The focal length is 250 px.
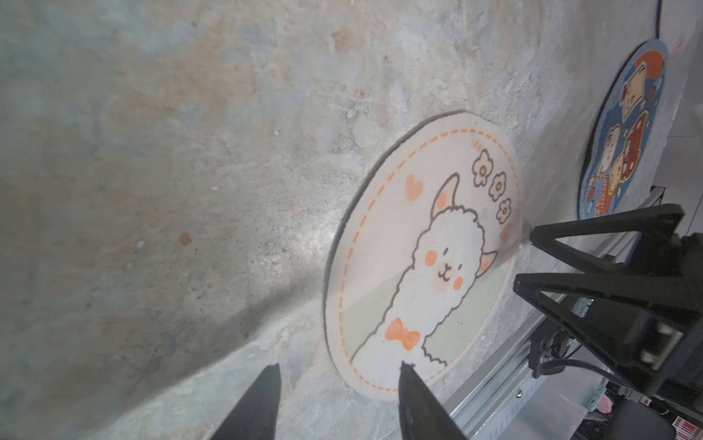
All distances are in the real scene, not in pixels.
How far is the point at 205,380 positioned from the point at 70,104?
94 mm

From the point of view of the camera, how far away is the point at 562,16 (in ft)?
0.532

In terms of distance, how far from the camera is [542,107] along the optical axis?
0.178m

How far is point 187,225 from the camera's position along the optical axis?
80 mm

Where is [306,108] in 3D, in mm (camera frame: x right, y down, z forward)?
(-16, -38, 92)

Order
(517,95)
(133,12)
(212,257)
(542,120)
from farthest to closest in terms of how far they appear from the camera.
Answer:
1. (542,120)
2. (517,95)
3. (212,257)
4. (133,12)

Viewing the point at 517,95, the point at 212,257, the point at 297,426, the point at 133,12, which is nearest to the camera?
the point at 133,12

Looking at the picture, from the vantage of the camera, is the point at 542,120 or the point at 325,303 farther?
the point at 542,120

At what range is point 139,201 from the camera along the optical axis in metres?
0.072

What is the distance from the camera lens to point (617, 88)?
233mm

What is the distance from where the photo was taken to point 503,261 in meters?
0.208

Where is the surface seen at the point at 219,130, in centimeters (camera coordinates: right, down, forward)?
(-4.1, -2.6, 7.9)

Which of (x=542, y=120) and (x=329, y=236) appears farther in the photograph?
(x=542, y=120)

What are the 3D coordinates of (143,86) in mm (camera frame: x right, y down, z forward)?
(-56, -34, 67)

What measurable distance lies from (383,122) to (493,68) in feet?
0.258

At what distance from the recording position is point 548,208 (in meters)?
0.228

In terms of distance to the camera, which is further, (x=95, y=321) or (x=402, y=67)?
(x=402, y=67)

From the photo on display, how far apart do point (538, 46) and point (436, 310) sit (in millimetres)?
166

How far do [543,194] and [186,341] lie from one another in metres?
0.259

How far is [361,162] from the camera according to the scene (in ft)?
0.362

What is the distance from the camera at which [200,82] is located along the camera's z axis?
7.3cm

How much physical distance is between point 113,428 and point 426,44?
0.602 feet

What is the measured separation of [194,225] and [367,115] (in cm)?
7.6
